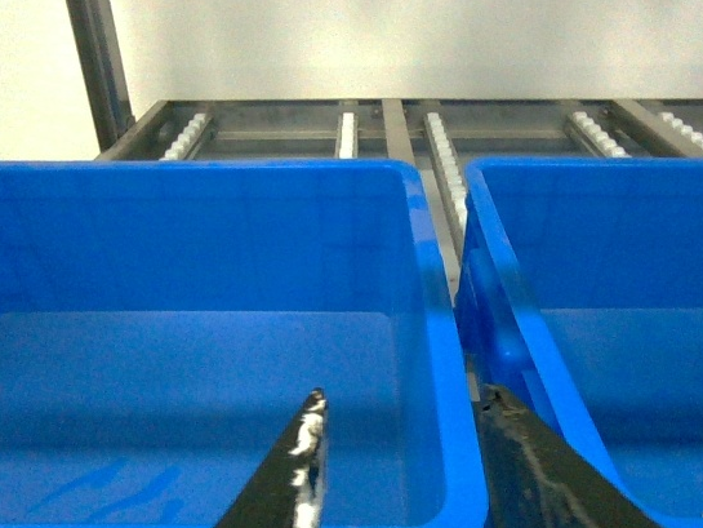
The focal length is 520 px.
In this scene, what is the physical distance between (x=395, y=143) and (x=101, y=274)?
513 millimetres

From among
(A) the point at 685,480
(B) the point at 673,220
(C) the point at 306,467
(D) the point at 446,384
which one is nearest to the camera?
(C) the point at 306,467

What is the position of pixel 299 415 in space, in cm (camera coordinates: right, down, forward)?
(-0.9, 2.6, 8.7)

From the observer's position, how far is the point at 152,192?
0.440m

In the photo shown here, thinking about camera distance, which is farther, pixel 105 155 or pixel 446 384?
pixel 105 155

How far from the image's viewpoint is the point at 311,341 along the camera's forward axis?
479mm

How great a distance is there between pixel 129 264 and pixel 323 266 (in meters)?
0.179

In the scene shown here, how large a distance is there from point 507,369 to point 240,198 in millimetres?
268

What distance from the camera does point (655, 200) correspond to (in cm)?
44.0

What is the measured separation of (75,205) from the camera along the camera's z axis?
0.449 meters

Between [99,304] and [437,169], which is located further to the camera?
[437,169]

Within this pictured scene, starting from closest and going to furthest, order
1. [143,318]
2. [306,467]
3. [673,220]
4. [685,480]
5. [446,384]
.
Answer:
[306,467] < [446,384] < [685,480] < [673,220] < [143,318]

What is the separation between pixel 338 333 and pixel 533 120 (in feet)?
2.447

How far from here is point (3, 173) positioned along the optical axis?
0.435 meters

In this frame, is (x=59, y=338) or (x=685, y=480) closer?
(x=685, y=480)

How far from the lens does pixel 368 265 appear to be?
0.474 m

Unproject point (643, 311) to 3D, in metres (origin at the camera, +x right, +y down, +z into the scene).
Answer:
(0.291, 0.048, 0.507)

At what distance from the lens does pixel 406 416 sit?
14.54 inches

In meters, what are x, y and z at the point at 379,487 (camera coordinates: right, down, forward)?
(0.021, 0.160, 0.363)

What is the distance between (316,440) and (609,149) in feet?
3.128

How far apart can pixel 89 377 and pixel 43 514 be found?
124 millimetres

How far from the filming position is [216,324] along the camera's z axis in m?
0.500

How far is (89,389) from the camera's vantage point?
0.444 meters
